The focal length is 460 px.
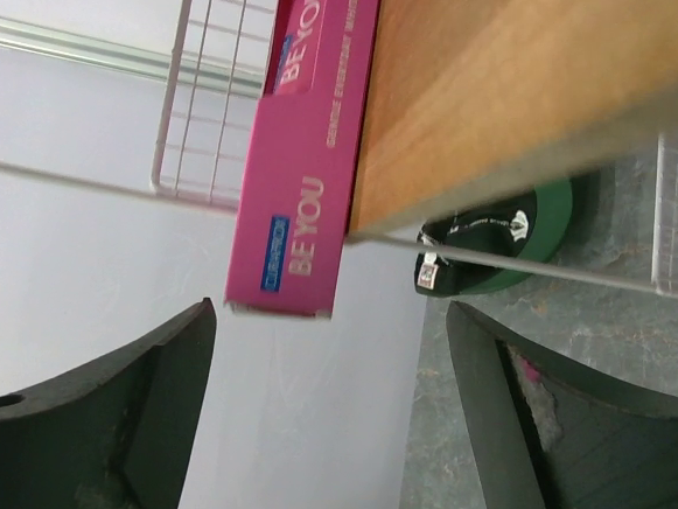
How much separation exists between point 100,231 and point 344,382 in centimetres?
43.1

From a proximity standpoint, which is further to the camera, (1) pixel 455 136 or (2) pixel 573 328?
(2) pixel 573 328

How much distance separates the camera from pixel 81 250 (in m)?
0.648

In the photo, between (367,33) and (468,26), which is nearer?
(468,26)

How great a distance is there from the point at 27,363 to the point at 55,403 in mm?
699

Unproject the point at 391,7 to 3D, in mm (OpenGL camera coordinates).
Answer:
(15, 69, -126)

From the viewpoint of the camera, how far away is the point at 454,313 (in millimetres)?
141

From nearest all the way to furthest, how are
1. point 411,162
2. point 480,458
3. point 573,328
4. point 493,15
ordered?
1. point 493,15
2. point 411,162
3. point 480,458
4. point 573,328

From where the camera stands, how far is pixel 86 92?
2.120 feet

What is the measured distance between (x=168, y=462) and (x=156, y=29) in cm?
62.3

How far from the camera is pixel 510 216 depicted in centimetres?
46.8

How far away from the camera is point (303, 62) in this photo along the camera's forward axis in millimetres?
144

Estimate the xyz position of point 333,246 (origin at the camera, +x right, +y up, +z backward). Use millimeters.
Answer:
(-2, 2, -134)

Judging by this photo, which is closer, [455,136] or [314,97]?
[455,136]

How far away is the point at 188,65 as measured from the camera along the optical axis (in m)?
0.651

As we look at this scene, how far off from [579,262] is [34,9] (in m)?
0.705

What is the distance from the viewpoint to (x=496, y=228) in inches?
18.65

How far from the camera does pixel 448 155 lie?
7.5 cm

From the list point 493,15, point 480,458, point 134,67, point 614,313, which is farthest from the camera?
point 134,67

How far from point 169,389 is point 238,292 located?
0.109ft

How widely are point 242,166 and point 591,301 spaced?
510mm

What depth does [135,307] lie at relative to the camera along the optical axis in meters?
0.664

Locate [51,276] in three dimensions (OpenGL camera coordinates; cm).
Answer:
(-40.7, -3.1, -64.1)
